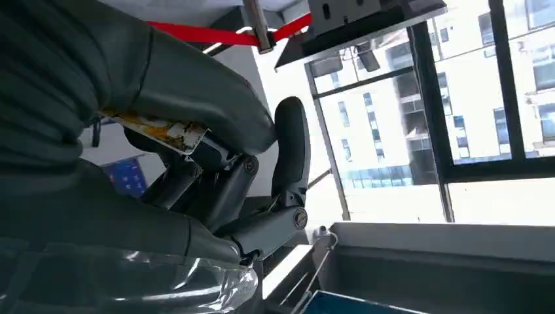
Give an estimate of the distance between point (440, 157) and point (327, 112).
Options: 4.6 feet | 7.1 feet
4.6 feet
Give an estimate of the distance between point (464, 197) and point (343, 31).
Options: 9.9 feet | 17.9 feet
9.9 feet
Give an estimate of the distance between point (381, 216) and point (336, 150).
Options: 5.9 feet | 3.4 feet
3.4 feet
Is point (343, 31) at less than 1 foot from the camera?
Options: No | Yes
No
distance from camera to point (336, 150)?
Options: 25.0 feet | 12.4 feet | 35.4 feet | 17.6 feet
12.4 feet
